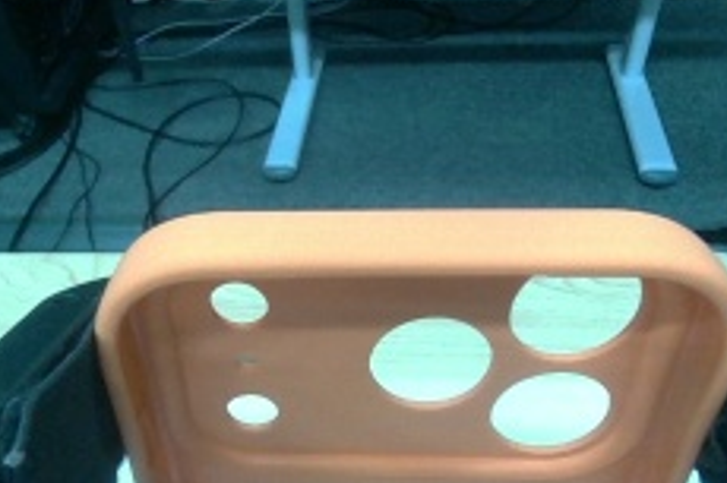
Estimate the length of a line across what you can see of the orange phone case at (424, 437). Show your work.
Actual size ≈ 7.0 cm
Opposite edges: (124, 437), (703, 437)
Size in the image = 703 - 124 = 579 px
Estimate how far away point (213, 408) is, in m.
0.089
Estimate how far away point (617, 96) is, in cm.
151.5
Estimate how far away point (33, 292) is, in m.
0.372
